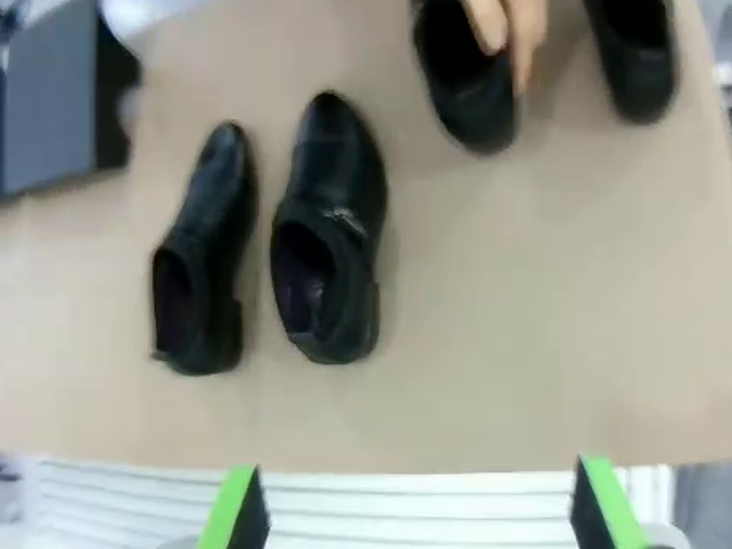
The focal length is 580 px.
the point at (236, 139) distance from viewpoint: 604 mm.
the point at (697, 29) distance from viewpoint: 466 mm.
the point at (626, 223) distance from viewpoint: 470 mm.
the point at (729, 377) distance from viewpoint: 415 mm.
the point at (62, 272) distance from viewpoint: 727 mm.
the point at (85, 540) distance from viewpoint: 827 mm.
